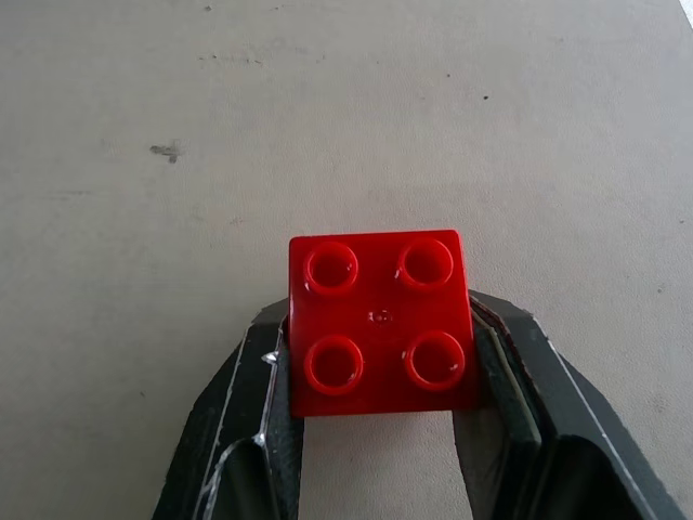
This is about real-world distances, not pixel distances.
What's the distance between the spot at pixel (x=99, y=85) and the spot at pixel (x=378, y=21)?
About 9.5cm apart.

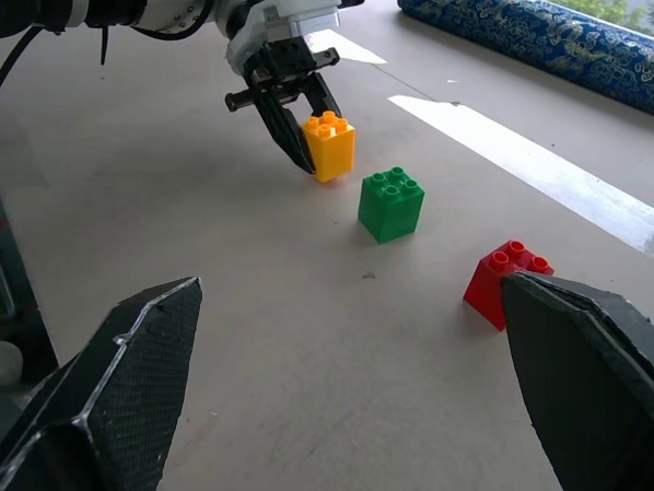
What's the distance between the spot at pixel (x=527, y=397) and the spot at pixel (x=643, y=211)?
About 34.7cm apart.

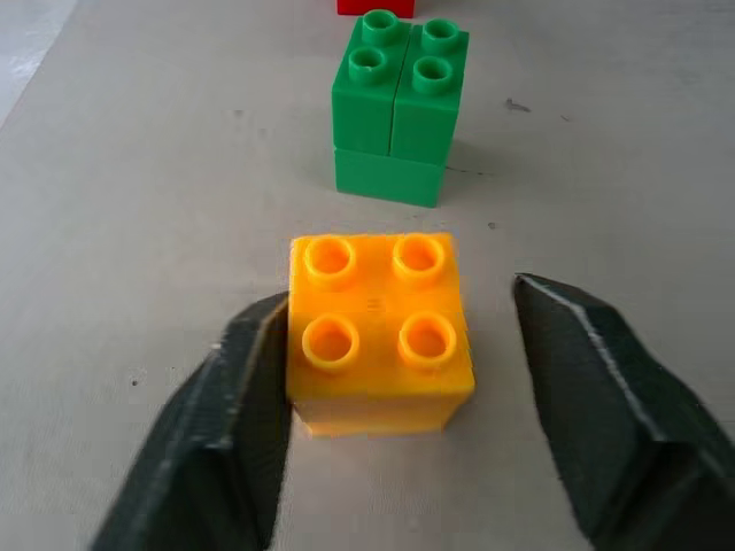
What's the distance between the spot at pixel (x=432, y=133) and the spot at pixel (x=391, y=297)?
About 5.1cm apart.

